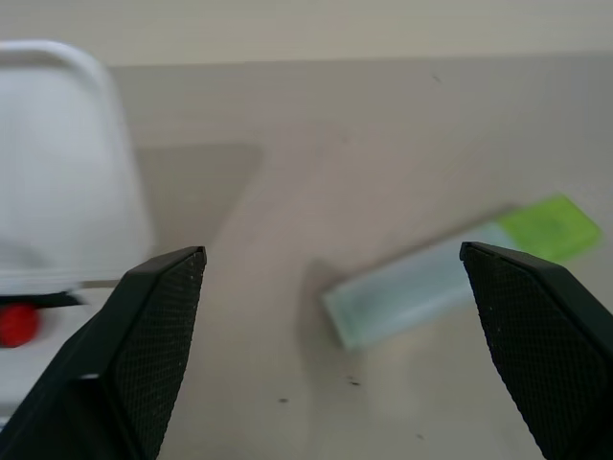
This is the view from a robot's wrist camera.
(1) Tell which is farther away: point (558,346) or point (300,427).
Solution: It would be point (300,427).
(2) Hey, which is nearer the camera, point (560,275) or point (381,304)?
Solution: The closer one is point (560,275).
(3) Which sits further from the lens, point (509,238) or point (553,437)?
Solution: It would be point (509,238).
(4) what is distance of point (554,374) to the camera
Solution: It's about 6.6 centimeters away.
